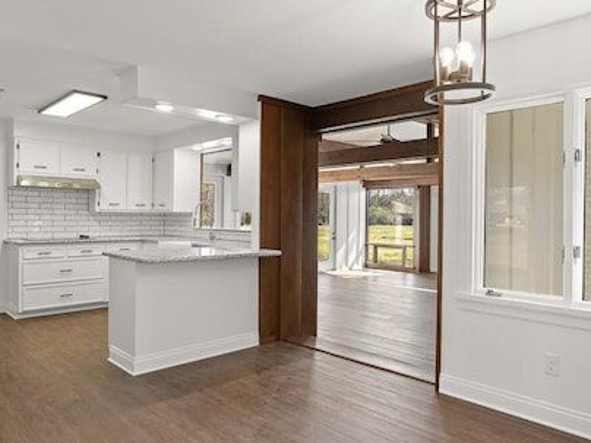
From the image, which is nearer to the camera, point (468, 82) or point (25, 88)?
point (468, 82)

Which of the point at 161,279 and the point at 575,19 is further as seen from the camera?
the point at 161,279

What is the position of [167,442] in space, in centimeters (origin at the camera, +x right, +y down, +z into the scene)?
(-72, 126, 276)

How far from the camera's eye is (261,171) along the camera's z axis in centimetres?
485

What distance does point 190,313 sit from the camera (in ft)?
14.2

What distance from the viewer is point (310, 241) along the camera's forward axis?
5.29 m

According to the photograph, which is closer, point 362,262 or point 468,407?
point 468,407

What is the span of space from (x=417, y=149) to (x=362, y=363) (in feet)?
14.1

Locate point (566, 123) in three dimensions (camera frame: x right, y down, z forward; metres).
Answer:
(1.69, -0.61, 2.90)

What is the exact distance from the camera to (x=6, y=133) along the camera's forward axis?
6.31 metres

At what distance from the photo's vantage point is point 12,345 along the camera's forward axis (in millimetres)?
4809

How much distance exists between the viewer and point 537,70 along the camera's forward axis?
3.01 m

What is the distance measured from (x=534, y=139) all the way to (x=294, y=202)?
259 centimetres

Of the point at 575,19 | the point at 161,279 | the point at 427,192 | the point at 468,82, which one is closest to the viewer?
the point at 468,82

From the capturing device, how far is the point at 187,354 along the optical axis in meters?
4.28

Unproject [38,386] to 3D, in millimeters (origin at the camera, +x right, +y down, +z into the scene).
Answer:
(-1904, 1233, 3668)

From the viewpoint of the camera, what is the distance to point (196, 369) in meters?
4.09

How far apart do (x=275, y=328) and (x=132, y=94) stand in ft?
8.69

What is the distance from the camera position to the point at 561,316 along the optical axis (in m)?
2.85

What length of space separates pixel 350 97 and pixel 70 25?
2.54m

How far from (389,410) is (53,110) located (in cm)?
479

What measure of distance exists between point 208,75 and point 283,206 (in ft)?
4.99

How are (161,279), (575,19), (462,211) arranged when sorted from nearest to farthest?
(575,19)
(462,211)
(161,279)
